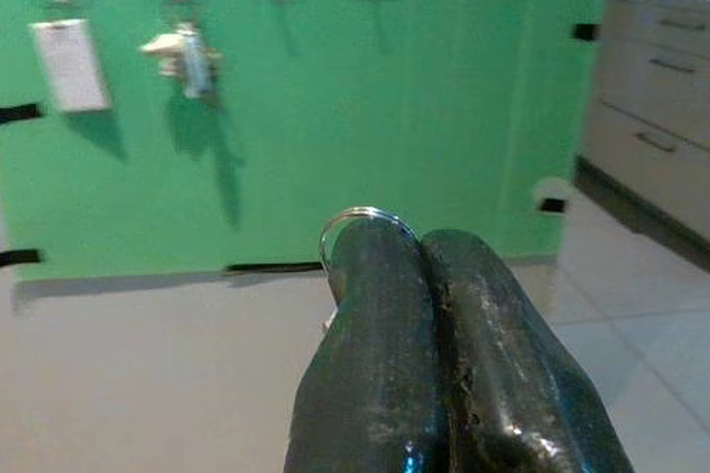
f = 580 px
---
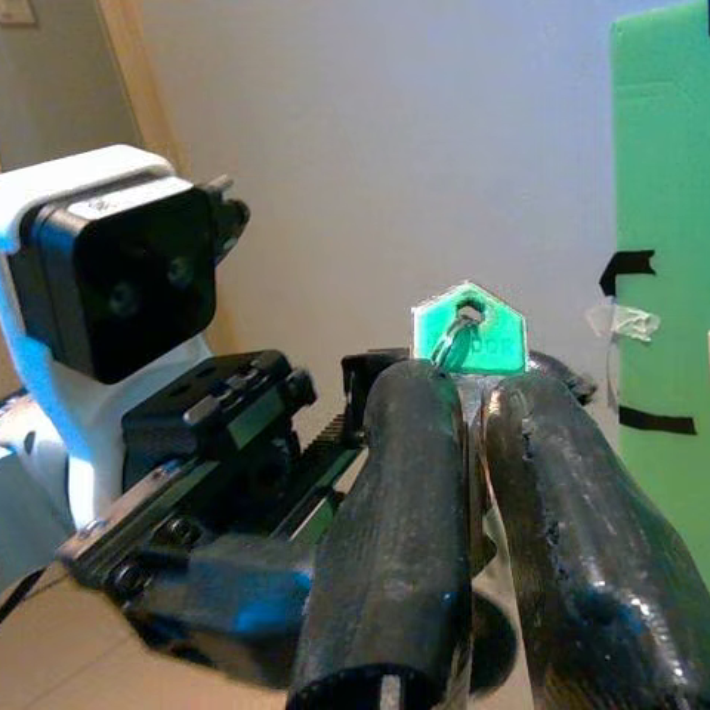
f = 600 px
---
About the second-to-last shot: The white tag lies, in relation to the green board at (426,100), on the left side of it in the image.
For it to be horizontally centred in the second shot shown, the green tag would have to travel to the left.
